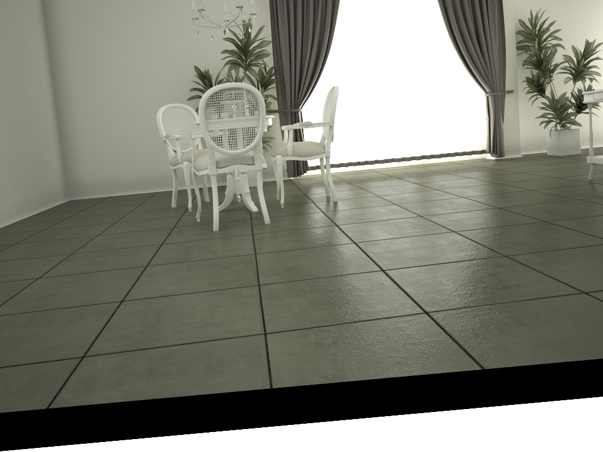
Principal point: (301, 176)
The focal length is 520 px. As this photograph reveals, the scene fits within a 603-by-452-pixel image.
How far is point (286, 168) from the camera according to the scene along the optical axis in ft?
23.6

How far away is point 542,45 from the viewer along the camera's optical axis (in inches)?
308

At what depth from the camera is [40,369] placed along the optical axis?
66.1 inches

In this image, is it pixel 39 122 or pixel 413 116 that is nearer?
pixel 39 122

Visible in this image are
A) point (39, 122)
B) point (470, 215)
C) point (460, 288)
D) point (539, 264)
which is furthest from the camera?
point (39, 122)

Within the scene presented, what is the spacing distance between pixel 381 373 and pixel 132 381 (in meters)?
0.74

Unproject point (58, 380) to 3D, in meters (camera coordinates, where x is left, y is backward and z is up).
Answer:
(0.75, -1.59, -0.62)

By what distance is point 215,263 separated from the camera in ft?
9.41

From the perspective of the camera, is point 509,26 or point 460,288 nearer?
point 460,288

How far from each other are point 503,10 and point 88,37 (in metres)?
5.61

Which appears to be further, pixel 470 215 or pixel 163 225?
pixel 163 225

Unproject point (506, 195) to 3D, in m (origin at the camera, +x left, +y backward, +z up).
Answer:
(-1.70, -4.32, -0.15)

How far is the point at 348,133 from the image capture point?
7293 mm

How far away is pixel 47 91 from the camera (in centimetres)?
656

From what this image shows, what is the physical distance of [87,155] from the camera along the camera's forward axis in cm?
692

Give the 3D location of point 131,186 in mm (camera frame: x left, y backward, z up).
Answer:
(2294, -7021, -127)

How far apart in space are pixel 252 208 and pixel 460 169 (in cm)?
320

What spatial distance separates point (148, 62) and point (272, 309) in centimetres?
561

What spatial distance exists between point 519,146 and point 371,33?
9.01 feet

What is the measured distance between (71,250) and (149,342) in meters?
2.04

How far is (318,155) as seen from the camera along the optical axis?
4.68 metres

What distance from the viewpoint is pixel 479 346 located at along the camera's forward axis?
157 cm

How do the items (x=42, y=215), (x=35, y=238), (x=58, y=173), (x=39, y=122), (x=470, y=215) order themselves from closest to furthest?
(x=470, y=215) < (x=35, y=238) < (x=42, y=215) < (x=39, y=122) < (x=58, y=173)
